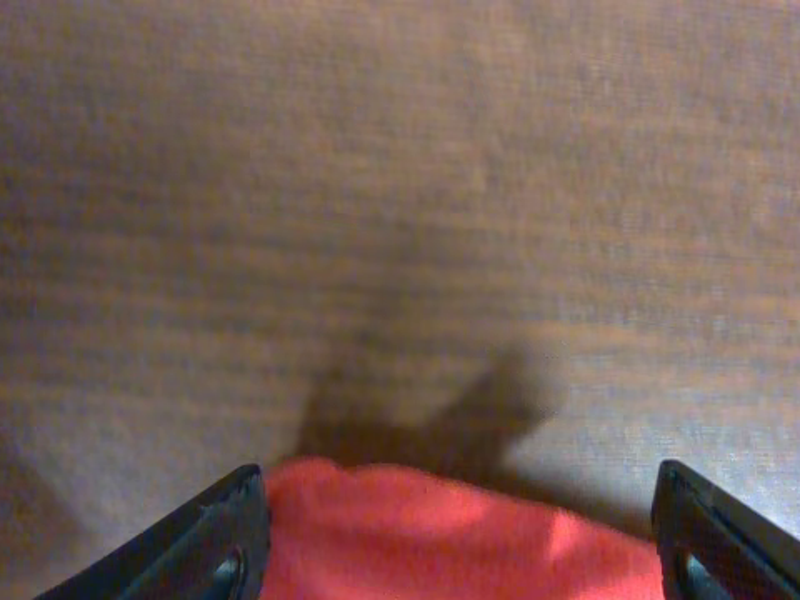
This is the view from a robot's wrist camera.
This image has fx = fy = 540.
Question: In the hand cam, gripper up or down to aim squarely at the cloth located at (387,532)?
Answer: Direction: down.

Question: What left-right shift would put the TCP in line with the cloth?
Answer: Looks like 0.015 m left.

Question: How far does the hand need to go straight ahead to be even with the cloth?
Answer: Something like 0.006 m.

